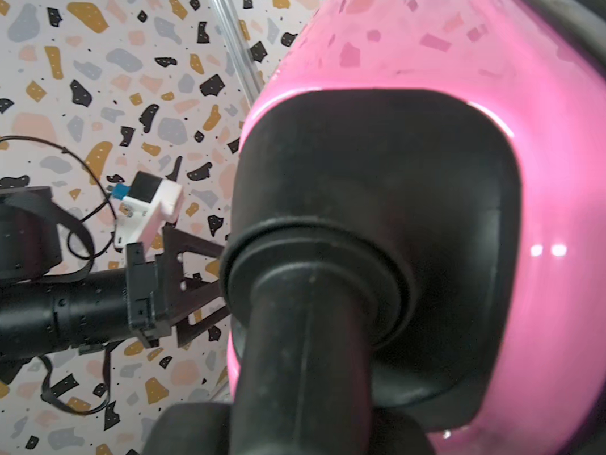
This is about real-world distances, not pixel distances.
est. distance the spot at <176, 74> to the spot at <490, 257>: 78 cm
the spot at <239, 403> camera distance: 7 cm
depth reading for the spot at <312, 320>: 8 cm
the spot at <387, 443> camera distance: 7 cm
depth order the spot at <197, 29> vs the spot at <490, 257> - farther: The spot at <197, 29>
distance camera to the spot at <176, 74>: 75 cm
the spot at <474, 107> depth value: 10 cm
